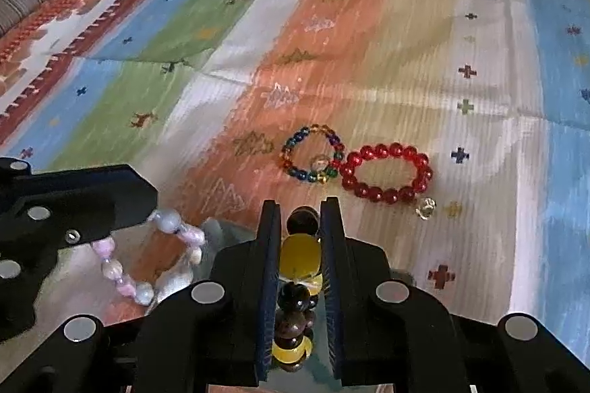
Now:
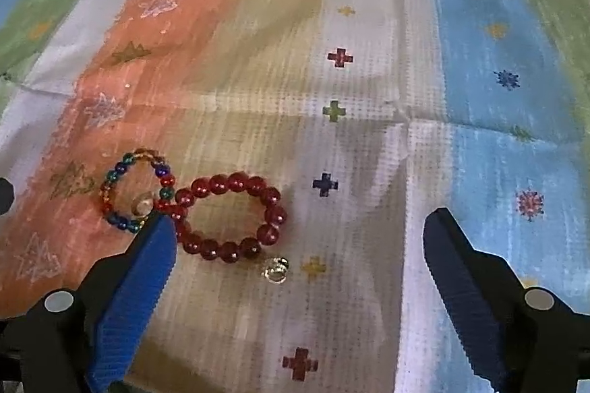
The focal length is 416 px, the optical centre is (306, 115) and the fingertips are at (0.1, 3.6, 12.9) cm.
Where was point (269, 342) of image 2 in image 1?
[419, 258]
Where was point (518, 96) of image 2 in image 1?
out of view
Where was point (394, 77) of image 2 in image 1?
[507, 87]
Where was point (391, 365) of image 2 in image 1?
[508, 279]
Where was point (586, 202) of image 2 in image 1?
out of view
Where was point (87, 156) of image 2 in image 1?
[266, 128]
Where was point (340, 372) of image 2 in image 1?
[471, 281]
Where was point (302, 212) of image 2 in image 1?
[443, 173]
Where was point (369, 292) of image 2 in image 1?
[493, 228]
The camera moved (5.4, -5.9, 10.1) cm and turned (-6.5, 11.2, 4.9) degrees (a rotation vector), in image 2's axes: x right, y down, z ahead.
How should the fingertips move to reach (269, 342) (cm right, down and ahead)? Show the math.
In image 1: (419, 258)
Lens distortion: too large to triangulate
Depth ≈ 20.9 cm
Right of the camera ≈ -2.1 cm
Down from the camera ≈ 12.8 cm
From the fingertips = (right, down, depth) - fingertips = (-2.1, 12.8, 20.9) - (0.1, 3.6, 12.9) = (-2.2, 9.2, 8.0) cm
If I closed now, would that point be between the fingertips? no
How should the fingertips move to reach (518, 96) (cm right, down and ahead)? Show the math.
In image 1: out of view, so can't triangulate
Depth ≈ 30.4 cm
Right of the camera ≈ 17.1 cm
Down from the camera ≈ -1.6 cm
From the fingertips = (right, down, depth) - fingertips = (17.1, -1.6, 30.4) - (0.1, 3.6, 12.9) = (17.0, -5.2, 17.5) cm
If I closed now, would that point be between the fingertips? no
